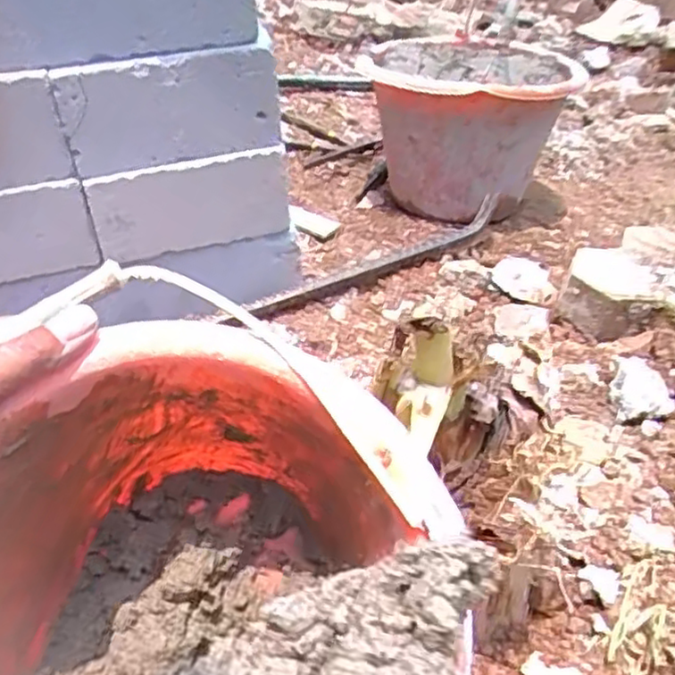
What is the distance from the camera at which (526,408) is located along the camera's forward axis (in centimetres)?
45.5

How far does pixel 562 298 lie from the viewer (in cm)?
81.5

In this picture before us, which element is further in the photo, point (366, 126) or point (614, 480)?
point (366, 126)

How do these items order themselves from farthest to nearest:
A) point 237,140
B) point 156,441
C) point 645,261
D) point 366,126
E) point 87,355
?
1. point 366,126
2. point 645,261
3. point 237,140
4. point 156,441
5. point 87,355

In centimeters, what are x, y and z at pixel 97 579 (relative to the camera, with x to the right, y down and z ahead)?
(-16.5, 16.6, 48.6)

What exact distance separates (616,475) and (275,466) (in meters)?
0.298

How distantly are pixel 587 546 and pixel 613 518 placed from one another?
0.035m

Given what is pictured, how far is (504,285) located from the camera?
33.08 inches

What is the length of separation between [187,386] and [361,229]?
2.053 ft

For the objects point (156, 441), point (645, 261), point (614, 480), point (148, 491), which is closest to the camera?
point (156, 441)

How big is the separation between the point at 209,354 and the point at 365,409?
0.273 ft

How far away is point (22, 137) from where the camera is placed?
2.042 feet

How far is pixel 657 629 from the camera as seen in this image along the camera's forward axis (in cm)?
53.5

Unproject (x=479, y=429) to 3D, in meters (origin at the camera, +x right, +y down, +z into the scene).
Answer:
(0.089, 0.058, 0.445)

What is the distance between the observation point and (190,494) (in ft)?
1.668

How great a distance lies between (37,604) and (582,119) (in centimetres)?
177.5

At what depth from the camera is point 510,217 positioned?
1.044 metres

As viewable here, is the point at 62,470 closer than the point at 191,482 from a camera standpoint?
Yes

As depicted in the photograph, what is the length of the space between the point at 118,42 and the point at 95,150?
0.095 metres

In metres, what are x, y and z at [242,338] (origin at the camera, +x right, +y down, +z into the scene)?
(-0.048, 0.001, 0.359)

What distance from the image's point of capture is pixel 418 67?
0.983 m

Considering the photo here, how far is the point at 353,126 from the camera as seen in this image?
4.076 ft

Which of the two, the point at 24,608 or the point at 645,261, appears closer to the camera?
the point at 24,608
